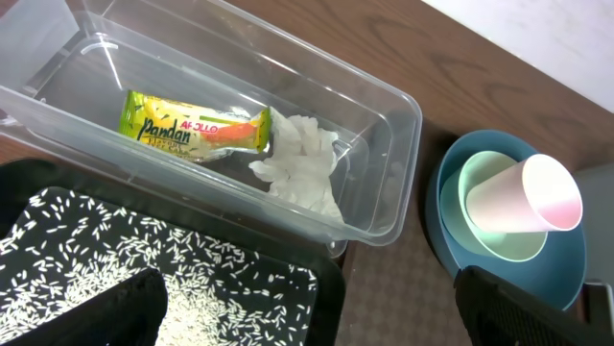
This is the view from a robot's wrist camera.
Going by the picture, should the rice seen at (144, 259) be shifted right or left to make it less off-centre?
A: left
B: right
B
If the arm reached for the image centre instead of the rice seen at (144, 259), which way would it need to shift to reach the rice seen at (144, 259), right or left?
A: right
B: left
B
